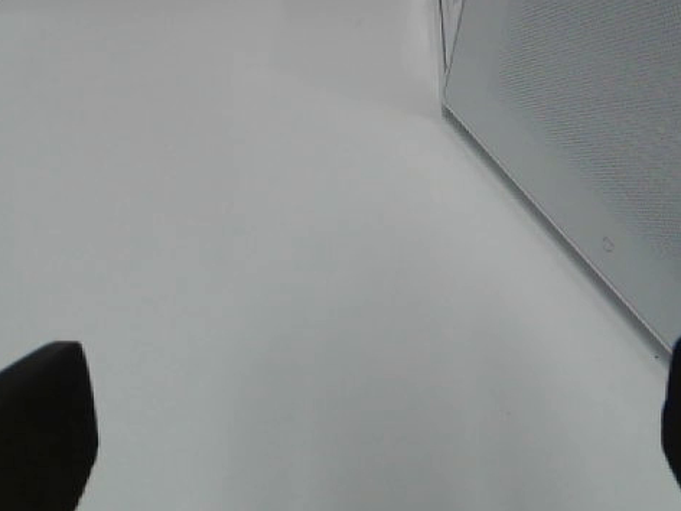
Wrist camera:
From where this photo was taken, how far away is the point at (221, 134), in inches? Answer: 17.9
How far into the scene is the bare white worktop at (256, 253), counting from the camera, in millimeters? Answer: 396
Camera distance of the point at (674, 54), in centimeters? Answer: 30.6
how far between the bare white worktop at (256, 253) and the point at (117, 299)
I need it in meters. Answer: 0.074
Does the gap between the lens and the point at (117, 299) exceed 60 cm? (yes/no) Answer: No.
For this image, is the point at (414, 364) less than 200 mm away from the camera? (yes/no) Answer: No.
